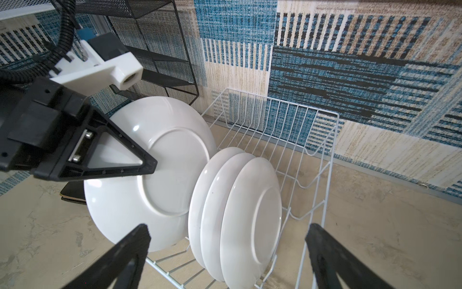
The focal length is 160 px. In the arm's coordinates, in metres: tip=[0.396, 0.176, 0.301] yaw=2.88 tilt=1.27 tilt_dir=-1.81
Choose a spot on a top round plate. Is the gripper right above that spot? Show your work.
Top round plate: pixel (162, 123)
Where the gripper would land: (236, 284)
Offset right in the picture: about -0.085 m
Offset up in the picture: about 0.136 m
Picture right, in the arm's axes = (cos(yaw), sin(yaw)) = (cos(2.88), sin(2.88)) = (-0.966, 0.259)
Picture up, in the arm's axes = (-sin(yaw), cos(yaw)) = (-0.259, -0.966)
Move = offset right * picture right + offset up * picture up = -0.085 * (-0.966, 0.259) + 0.136 * (-0.259, -0.966) = (0.047, -0.153) m
Goal = tip + move = (0.396, 0.176) + (0.047, -0.153) = (0.443, 0.023) m
Distance to move = sqrt(0.047^2 + (-0.153)^2) = 0.160 m
Lined up (within 0.02 m)? 0.160 >= 0.02, so no
